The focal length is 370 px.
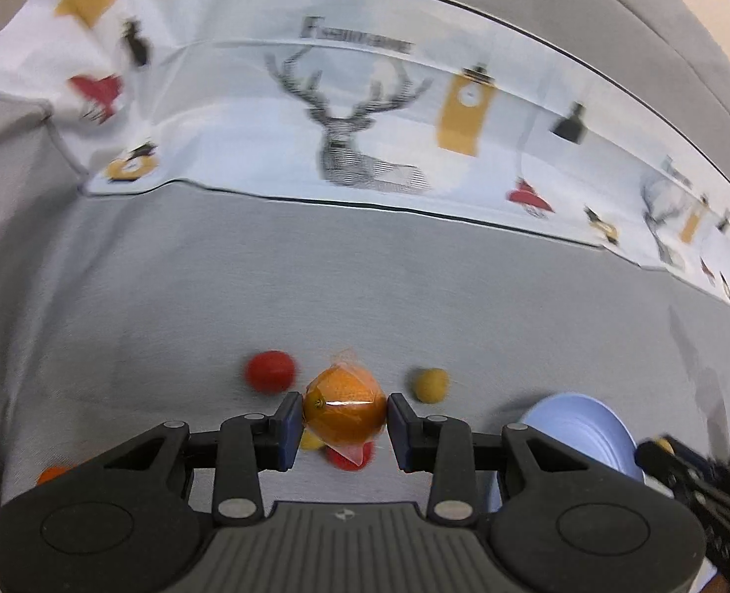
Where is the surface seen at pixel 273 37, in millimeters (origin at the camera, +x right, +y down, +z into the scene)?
(-97, -290, 325)

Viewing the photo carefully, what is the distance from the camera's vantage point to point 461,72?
1.276 feet

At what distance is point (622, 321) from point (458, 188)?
10.72 inches

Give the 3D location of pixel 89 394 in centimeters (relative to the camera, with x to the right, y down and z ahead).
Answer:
(-19.2, 6.6, 19.8)

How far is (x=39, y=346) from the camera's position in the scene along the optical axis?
19.9cm

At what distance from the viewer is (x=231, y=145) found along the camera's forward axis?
1.159 ft

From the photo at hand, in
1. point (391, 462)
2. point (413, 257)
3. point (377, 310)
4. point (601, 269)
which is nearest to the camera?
point (391, 462)

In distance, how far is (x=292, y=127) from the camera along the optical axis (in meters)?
0.392

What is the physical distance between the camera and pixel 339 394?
0.449 ft

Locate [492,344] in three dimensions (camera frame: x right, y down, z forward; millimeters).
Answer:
(116, 42, 319)

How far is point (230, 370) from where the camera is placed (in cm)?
24.2

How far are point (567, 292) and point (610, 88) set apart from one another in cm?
33.1

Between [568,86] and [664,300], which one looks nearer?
[568,86]

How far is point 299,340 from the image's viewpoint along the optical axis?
0.890ft

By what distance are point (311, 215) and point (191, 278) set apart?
12.7 cm

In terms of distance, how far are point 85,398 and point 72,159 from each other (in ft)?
0.686

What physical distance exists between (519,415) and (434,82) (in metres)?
0.389

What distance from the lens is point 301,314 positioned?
0.926ft

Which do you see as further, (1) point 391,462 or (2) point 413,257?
(2) point 413,257

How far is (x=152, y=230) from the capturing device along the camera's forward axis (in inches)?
10.81

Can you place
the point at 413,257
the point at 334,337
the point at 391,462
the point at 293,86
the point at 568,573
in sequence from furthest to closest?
the point at 293,86 > the point at 413,257 > the point at 334,337 > the point at 391,462 > the point at 568,573

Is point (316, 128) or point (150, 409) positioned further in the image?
point (316, 128)

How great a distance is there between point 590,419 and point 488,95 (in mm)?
400
